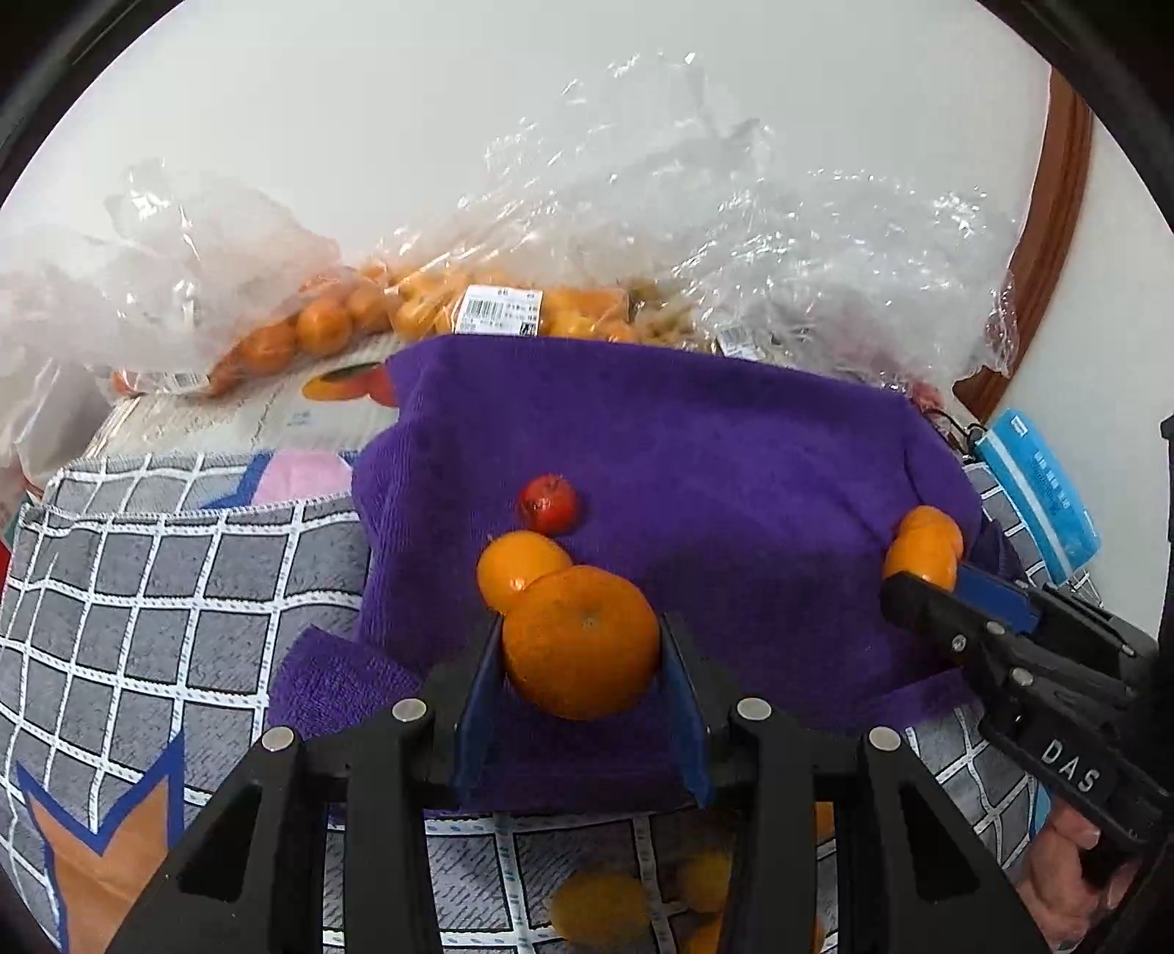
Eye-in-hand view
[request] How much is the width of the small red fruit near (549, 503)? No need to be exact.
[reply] Approximately 2 centimetres.
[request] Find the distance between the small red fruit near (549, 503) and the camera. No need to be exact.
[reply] Approximately 17 centimetres.
